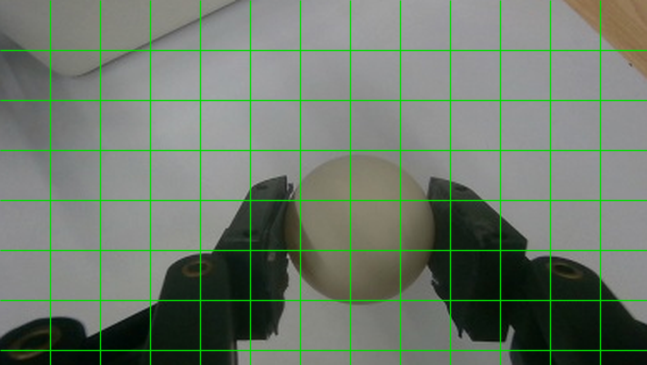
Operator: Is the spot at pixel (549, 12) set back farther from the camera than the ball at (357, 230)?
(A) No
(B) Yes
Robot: B
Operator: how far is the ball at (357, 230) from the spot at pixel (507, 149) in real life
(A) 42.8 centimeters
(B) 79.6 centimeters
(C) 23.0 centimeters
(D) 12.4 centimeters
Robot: C
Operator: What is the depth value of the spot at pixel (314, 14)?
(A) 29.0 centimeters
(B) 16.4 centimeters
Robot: A
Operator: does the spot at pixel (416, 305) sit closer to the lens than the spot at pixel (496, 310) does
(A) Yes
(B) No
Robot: B
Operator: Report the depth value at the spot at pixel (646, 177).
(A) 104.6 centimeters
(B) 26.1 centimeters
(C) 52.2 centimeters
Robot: B
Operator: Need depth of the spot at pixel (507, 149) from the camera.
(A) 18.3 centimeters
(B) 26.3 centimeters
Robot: B
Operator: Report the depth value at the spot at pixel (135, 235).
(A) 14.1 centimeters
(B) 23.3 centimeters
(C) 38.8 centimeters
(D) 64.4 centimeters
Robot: B
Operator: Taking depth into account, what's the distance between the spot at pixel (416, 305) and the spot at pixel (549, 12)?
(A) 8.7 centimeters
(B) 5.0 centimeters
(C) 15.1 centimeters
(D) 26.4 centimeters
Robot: D
